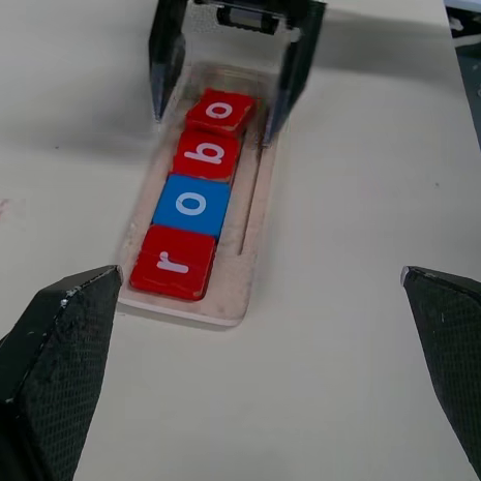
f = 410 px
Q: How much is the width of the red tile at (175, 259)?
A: 1.2 in
